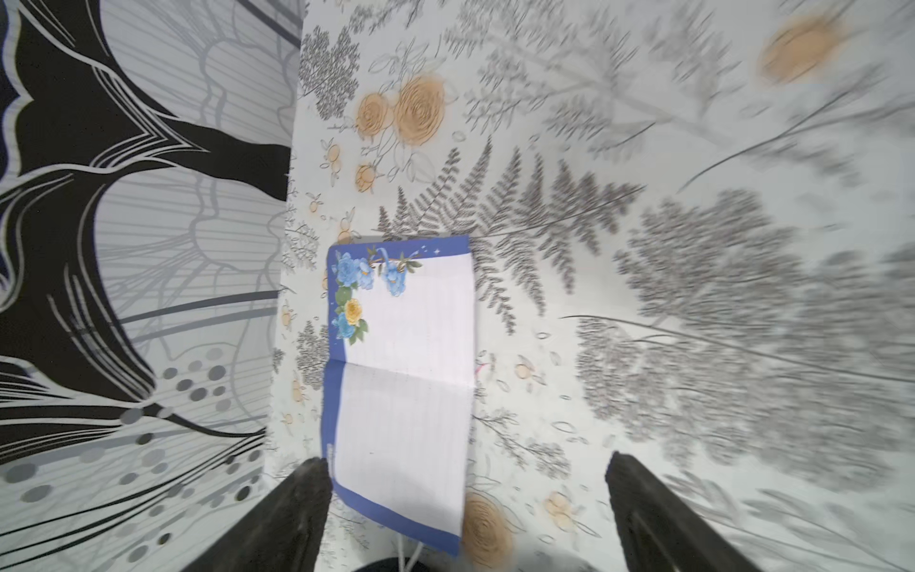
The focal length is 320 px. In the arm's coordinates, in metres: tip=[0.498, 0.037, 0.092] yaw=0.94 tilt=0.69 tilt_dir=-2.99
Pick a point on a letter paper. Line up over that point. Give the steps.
Letter paper: pixel (401, 371)
Where the gripper would land: (546, 389)
Gap right in the image ≈ -0.099 m
Gap up in the image ≈ -0.002 m
Image right, in the arm's axes = (cos(yaw), sin(yaw)) = (cos(0.94), sin(0.94)) = (0.590, 0.808)
Image up, in the arm's axes = (-sin(yaw), cos(yaw)) = (-0.808, 0.590)
Move = gap right × image right + gap up × image up = -0.099 × (0.590, 0.808) + (-0.002) × (-0.808, 0.590) = (-0.057, -0.081) m
Target = tip + move = (0.498, 0.037) + (-0.057, -0.081) = (0.441, -0.044) m
Length of the move = √((-0.057)² + (-0.081)²) = 0.099 m
Lined up before the move (within 0.02 m)? 0.099 ≥ 0.02, so no
